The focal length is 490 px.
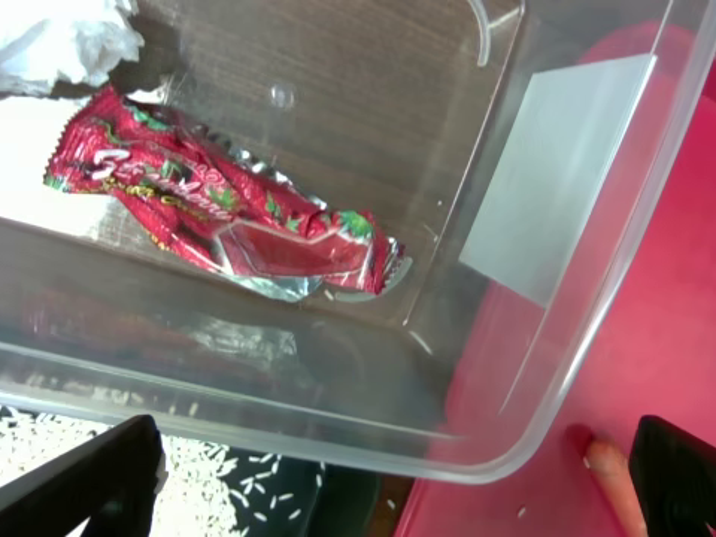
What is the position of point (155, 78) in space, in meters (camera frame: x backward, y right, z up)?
(-0.188, -0.075, 0.071)

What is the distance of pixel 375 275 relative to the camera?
18.8 cm

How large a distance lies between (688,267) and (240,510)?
0.866 ft

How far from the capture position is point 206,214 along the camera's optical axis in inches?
7.42

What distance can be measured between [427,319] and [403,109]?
0.095 meters

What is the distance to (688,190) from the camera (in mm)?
242

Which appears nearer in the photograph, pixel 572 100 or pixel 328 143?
pixel 572 100

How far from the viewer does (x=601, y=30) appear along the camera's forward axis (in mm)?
158

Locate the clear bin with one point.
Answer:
(578, 343)

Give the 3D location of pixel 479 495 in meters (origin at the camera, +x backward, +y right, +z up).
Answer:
(-0.256, 0.066, -0.123)

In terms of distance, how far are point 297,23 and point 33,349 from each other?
14.6 cm

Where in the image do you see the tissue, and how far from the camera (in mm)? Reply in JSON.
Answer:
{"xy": [26, 44], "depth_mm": 154}

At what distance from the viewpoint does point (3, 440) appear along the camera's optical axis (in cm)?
20.3

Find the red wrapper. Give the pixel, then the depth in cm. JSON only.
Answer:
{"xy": [221, 224], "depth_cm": 18.8}

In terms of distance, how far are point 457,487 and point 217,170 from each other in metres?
0.196

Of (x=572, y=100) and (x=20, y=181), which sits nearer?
(x=572, y=100)

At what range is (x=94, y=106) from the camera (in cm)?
16.6

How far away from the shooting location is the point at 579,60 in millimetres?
165

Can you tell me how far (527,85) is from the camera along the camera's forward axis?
19.4cm

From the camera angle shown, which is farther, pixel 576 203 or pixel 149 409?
pixel 576 203
